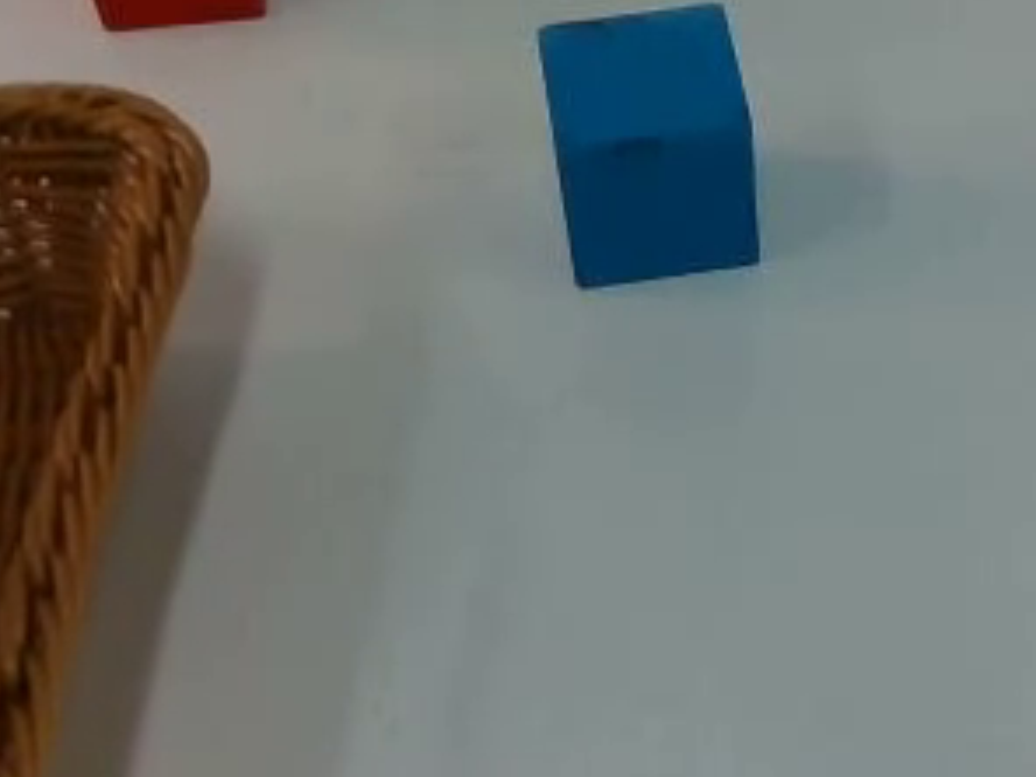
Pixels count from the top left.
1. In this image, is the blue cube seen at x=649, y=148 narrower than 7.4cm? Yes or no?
Yes.
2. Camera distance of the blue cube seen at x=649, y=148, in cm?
52.7cm.
